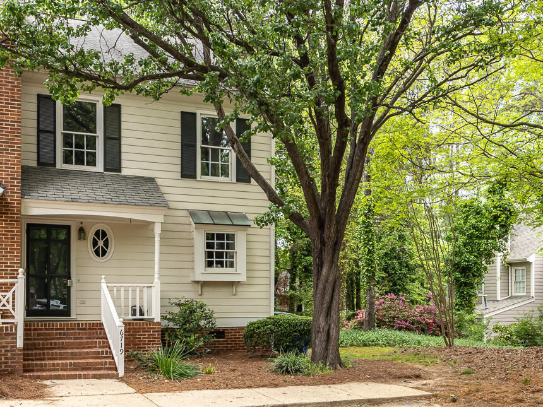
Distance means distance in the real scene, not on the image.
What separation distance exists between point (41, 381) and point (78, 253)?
10.4ft

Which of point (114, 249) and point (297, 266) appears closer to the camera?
point (114, 249)

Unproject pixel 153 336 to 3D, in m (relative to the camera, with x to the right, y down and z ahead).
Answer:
(-2.18, 2.45, 11.45)

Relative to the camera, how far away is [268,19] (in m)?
9.84

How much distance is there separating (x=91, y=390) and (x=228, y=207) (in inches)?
229

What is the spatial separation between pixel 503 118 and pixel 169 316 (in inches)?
352

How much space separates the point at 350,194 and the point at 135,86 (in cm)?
401

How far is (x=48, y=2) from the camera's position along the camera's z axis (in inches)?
352

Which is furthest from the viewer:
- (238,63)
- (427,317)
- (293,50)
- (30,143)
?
(427,317)

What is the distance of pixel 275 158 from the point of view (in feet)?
35.6

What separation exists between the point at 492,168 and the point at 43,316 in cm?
946

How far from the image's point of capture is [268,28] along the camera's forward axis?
29.4 ft

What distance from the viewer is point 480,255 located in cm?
1859

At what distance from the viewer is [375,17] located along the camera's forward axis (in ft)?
33.9

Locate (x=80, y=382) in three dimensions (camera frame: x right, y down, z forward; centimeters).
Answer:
(-292, 274, 947)

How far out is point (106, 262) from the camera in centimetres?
1238

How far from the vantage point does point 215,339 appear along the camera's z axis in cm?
1335

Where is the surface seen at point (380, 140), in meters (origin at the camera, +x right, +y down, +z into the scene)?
(2.31, -1.34, 13.14)

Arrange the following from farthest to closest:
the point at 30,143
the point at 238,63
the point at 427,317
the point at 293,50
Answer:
the point at 427,317 > the point at 30,143 > the point at 293,50 > the point at 238,63

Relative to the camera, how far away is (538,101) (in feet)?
54.6

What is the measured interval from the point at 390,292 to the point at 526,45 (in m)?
12.2

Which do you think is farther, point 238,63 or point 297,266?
point 297,266
